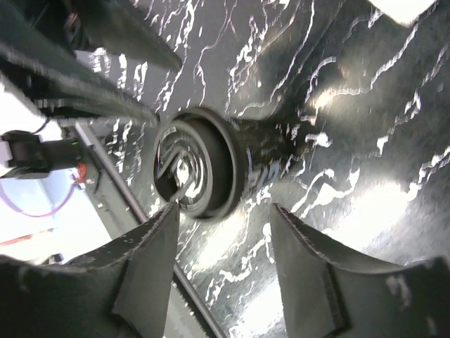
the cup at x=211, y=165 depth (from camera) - 0.180 m.
